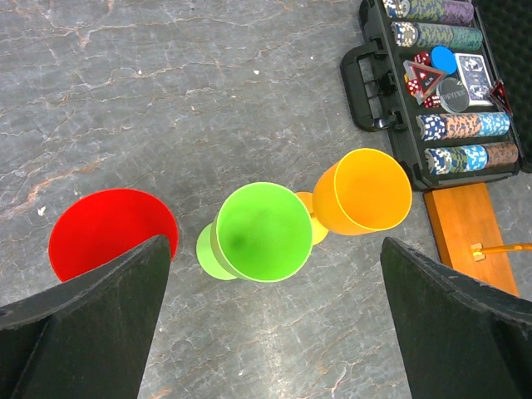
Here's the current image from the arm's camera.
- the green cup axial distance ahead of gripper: 0.13 m
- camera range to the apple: Not in frame
